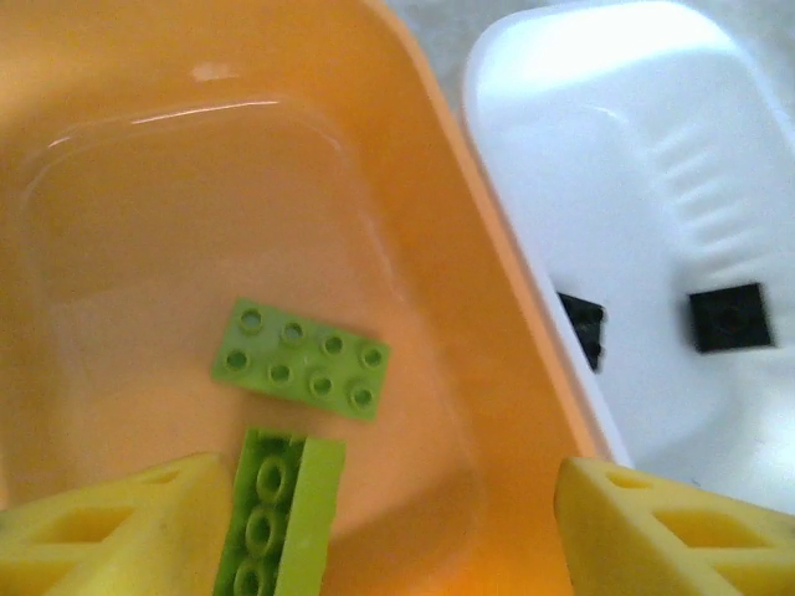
What's the sideways direction that gets the gripper clear of the flat lime plate located at (299, 360)?
1. right
2. left
1

Which object is closer to the gripper's fingertips in 3D space, the white tray located at (621, 149) or the orange tray located at (150, 163)?
1. the orange tray
2. the white tray
1

Given a maximum fingertip travel of 200 mm, is the lime brick located at (280, 514) within reach of the gripper?
1. Yes
2. No
1

Seen from the camera, does the flat lime plate located at (299, 360) appear farther or closer than the white tray located at (621, 149)?
1. closer
2. farther
1

The flat lime plate located at (299, 360) stays where it is. Does the lime brick located at (280, 514) need to move up or down in the image to get there?
1. down
2. up
2

